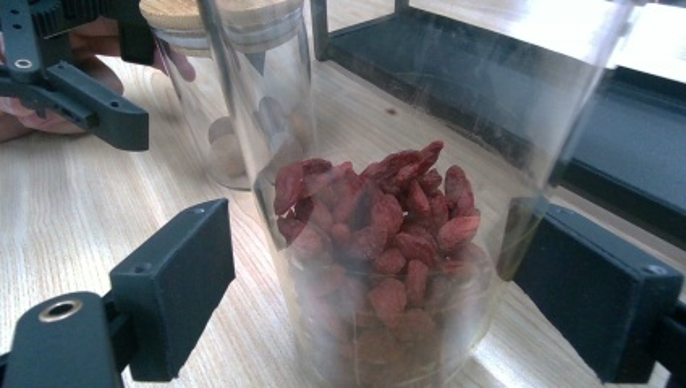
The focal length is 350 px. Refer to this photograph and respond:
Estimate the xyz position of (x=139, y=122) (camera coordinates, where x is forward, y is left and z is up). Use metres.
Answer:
(0.136, 0.079, 0.028)

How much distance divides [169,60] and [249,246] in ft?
0.292

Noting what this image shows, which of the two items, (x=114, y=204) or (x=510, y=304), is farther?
(x=114, y=204)

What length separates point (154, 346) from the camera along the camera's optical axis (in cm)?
6.1

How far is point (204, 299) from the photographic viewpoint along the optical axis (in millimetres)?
76

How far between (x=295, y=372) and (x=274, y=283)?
0.121ft

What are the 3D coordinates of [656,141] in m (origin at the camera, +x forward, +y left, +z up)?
(0.172, -0.154, 0.026)

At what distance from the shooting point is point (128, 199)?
0.187 meters

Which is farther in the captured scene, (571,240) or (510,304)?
(510,304)

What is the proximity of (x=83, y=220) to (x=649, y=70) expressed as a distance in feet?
1.286

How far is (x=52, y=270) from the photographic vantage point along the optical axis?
0.507ft

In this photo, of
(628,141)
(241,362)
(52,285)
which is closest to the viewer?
(241,362)

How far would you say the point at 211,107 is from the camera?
0.527 ft

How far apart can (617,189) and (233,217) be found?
0.175 meters

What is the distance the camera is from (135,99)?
27.3 cm

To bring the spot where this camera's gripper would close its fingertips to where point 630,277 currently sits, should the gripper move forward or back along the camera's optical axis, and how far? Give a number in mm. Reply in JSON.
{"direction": "back", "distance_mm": 52}

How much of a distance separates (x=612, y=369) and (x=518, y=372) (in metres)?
0.057

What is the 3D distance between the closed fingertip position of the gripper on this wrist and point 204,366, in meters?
0.078

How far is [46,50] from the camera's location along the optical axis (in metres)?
0.159

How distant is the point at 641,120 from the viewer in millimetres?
186

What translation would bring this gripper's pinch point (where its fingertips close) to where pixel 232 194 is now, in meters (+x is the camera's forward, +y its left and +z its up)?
(0.073, 0.067, 0.006)

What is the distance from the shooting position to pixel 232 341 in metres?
0.127

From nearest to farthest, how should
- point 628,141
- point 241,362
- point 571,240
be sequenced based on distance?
point 571,240 → point 241,362 → point 628,141

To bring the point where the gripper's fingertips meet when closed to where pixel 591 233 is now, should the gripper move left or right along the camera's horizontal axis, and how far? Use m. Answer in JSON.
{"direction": "right", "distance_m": 0.043}

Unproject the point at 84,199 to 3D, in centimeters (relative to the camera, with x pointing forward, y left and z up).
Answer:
(18.9, 13.9, -0.3)

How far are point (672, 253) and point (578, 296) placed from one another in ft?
0.373
